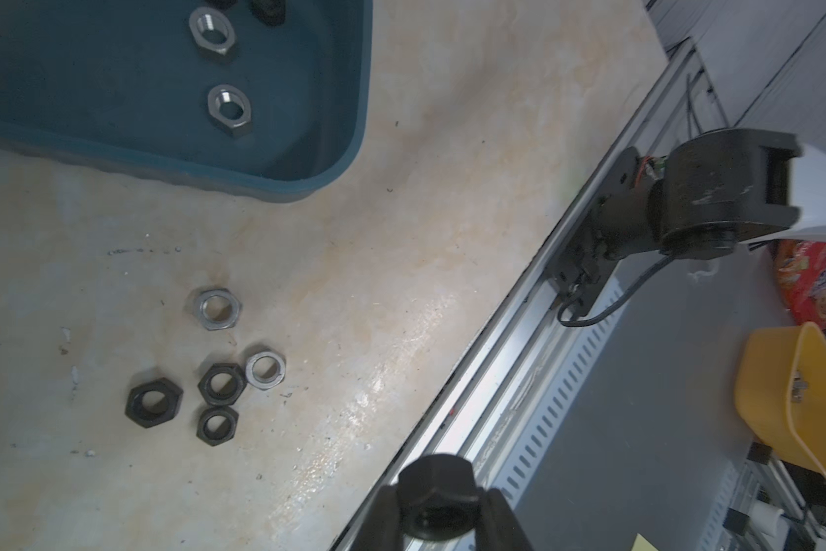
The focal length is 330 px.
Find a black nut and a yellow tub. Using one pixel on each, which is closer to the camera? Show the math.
Black nut: at (150, 414), depth ≈ 19.4 cm
Yellow tub: at (787, 406), depth ≈ 45.4 cm
Depths: 19.4 < 45.4
Answer: black nut
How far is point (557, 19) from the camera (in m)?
0.347
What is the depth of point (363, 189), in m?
0.255
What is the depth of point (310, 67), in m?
0.233
